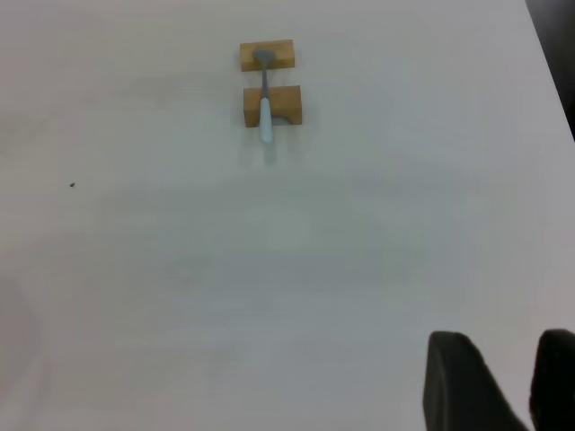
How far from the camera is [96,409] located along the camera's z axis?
0.450 metres

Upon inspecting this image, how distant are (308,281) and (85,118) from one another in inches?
11.95

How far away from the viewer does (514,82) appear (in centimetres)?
62.6

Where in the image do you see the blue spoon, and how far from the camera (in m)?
(265,99), 0.565 m

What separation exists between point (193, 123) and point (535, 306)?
38.5 cm

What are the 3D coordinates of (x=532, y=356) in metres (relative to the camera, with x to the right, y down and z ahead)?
(0.214, 0.117, 0.472)

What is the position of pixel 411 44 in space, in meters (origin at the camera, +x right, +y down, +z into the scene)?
(0.154, -0.209, 0.654)

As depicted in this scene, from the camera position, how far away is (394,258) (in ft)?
1.697

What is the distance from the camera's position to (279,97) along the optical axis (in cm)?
57.4

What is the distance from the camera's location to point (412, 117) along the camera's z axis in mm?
600

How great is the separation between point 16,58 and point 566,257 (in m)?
0.627

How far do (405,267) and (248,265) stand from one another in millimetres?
147

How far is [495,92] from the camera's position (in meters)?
0.618

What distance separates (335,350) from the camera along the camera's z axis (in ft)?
1.555

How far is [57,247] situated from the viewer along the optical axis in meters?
0.521

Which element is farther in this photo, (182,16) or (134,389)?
(182,16)

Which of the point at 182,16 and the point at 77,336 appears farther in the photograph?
the point at 182,16
